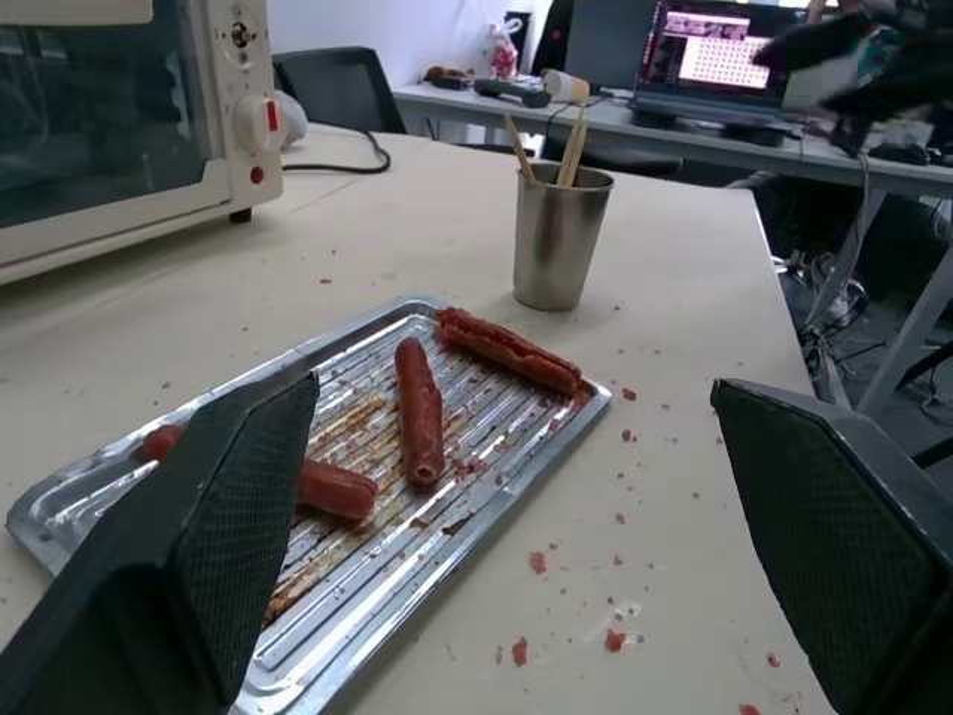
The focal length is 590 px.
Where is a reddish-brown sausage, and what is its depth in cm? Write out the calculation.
Location: (422, 402)
Edges: (401, 414), (441, 410)
Apparent size = sqrt((441 - 401)^2 + (414 - 410)^2) = 40 px
Actual size: about 1.8 cm
Depth = focal length * actual size / apparent size = 590 * 1.8 / 40 = 26.6 cm
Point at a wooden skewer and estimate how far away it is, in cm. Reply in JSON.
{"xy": [527, 167], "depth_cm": 39.1}
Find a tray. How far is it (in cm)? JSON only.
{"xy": [352, 584], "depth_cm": 19.6}
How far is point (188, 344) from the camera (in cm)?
32.1
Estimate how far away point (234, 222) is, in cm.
48.7
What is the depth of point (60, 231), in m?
0.343
